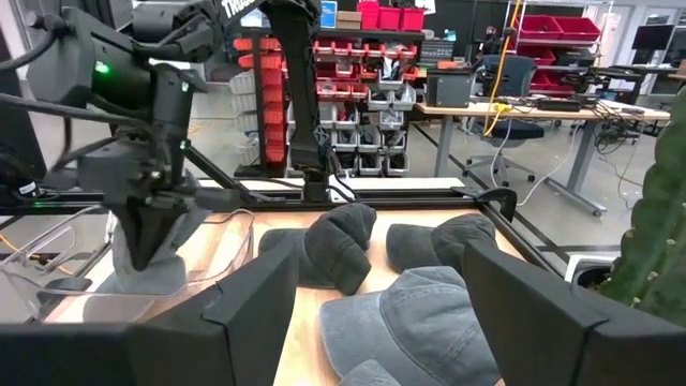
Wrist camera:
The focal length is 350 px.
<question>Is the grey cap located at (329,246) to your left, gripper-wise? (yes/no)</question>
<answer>yes</answer>
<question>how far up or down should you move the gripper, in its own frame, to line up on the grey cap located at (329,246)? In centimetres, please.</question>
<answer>The TCP, moving up or down in gripper coordinates to center on the grey cap located at (329,246), needs to go 19.5 cm down.</answer>
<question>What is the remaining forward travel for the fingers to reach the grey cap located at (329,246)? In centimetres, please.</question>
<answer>Along where the gripper points, the separation between its tips and the grey cap located at (329,246) is 35.8 cm.</answer>
